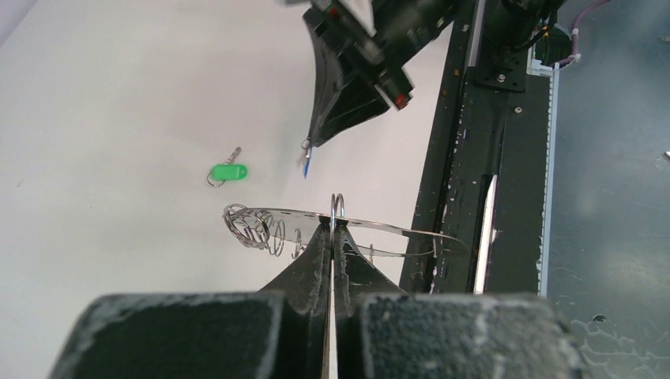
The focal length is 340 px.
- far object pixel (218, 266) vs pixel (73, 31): pixel (73, 31)
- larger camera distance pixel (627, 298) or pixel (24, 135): pixel (24, 135)
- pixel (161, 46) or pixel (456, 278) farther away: pixel (161, 46)
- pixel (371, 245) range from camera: 0.40 meters
